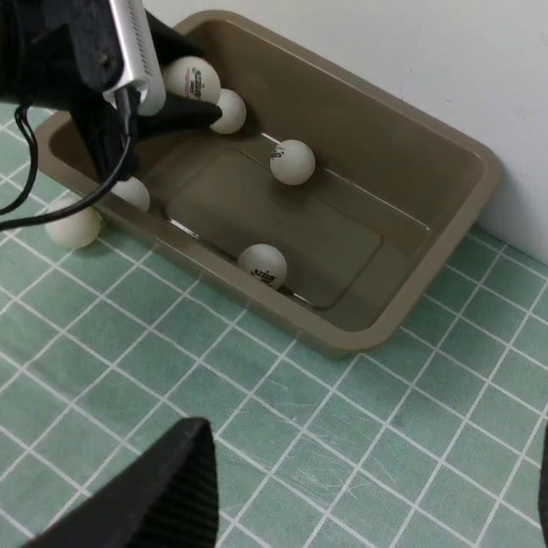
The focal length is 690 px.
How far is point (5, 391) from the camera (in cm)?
49.1
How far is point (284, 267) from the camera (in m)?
0.532
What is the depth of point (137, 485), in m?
0.091
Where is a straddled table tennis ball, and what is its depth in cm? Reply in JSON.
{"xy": [260, 259], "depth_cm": 52.6}
